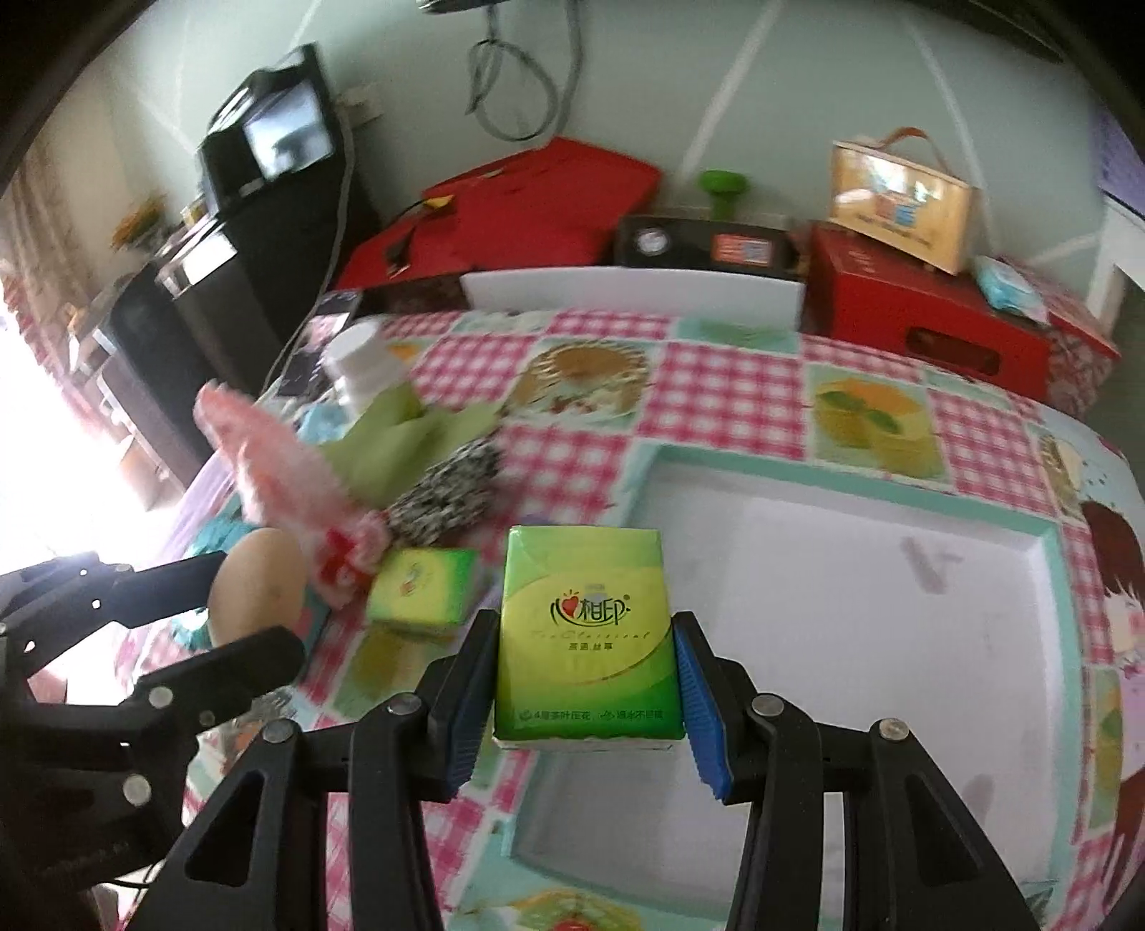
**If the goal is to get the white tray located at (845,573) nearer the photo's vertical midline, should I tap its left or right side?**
right

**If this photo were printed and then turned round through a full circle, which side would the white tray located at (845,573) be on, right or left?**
right

